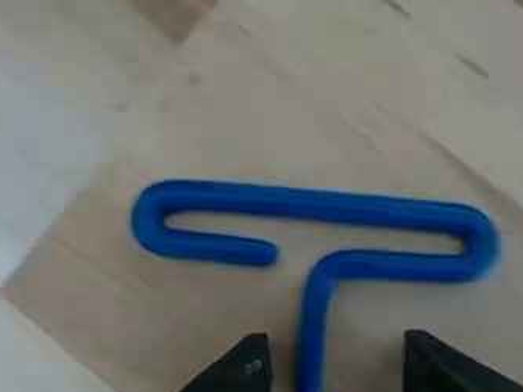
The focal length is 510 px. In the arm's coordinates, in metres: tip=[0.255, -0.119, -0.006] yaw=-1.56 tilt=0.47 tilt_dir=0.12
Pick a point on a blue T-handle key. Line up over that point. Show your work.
Blue T-handle key: at (323, 205)
Spot straight below the gripper: (334, 351)
Gap right in the image ≈ -0.002 m
Gap up in the image ≈ 0.032 m
Image right, in the arm's axes = (cos(yaw), sin(yaw)) = (cos(-1.56), sin(-1.56)) = (0.011, -1.000)
Image up, in the arm's axes = (-sin(yaw), cos(yaw)) = (1.000, 0.011)
Move = gap right · image right + gap up · image up = -0.002 · (0.011, -1.000) + 0.032 · (1.000, 0.011) = (0.032, 0.002) m
Goal = tip + move = (0.255, -0.119) + (0.032, 0.002) = (0.287, -0.117) m
Length of the move = √(0.032² + 0.002²) = 0.032 m
Lined up before moving (within 0.02 m)? 0.032 ≥ 0.02, so no
